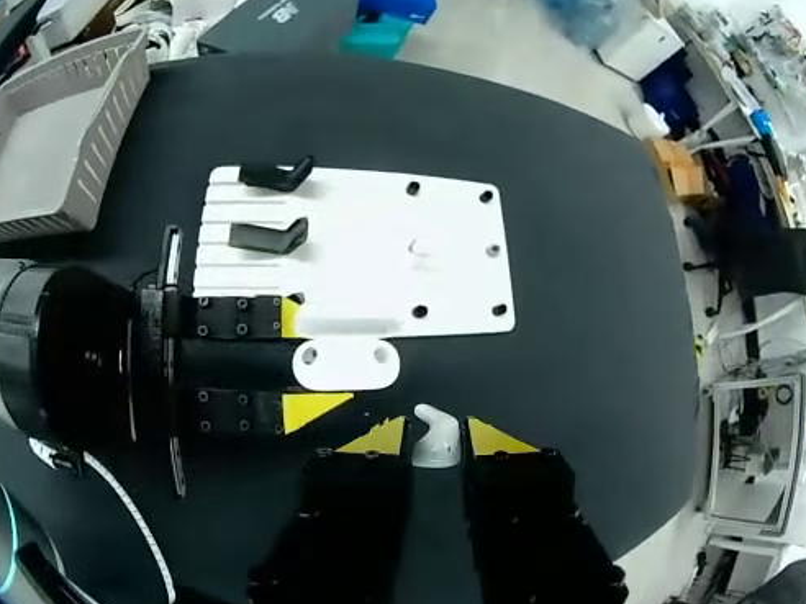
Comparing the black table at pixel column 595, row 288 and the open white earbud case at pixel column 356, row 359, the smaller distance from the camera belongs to the open white earbud case.
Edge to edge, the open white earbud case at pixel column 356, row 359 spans 25 mm.
